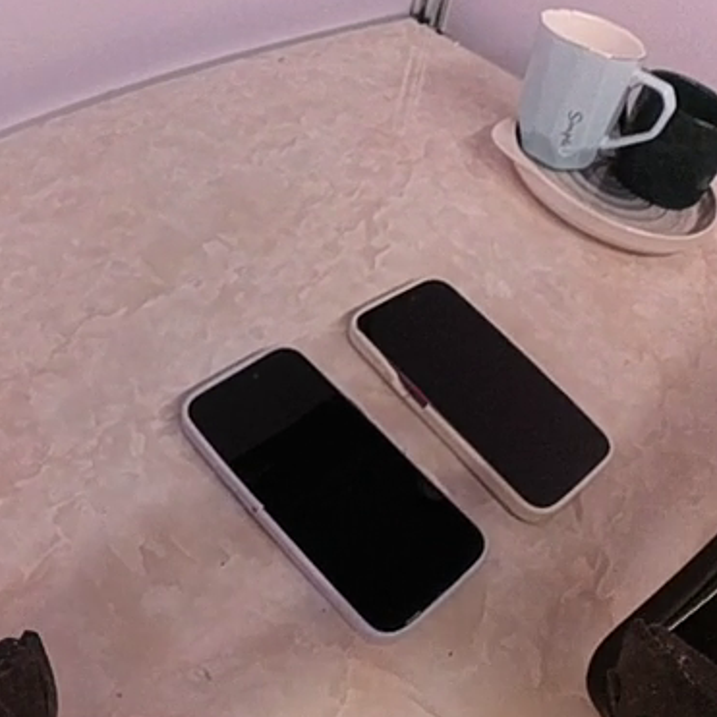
**Question:** Estimate the camera's range to the pale blue mug. I need it in cm. Roughly is fine. Reply in plain English.
**Answer:** Close to 42 centimetres.

**Question:** In the wrist camera's image, what's the vertical gap between the pale blue mug and the gripper's pointing direction, in cm? Roughly is fine. Reply in plain English.
**Answer:** A correction of 7 centimetres up.

**Question:** I need to center on the pale blue mug. Shift left or right? Reply in plain English.
**Answer:** right

**Question:** The phone at x=366, y=524 sideways from the fingers: how far, in cm? Roughly is fine. Reply in plain English.
**Answer:** Something like 2 centimetres to the right.

**Question:** How far does the hand have to reach forward to get level with the phone at x=366, y=524, in cm? Roughly is fine. Reply in plain English.
**Answer:** Still 17 centimetres.

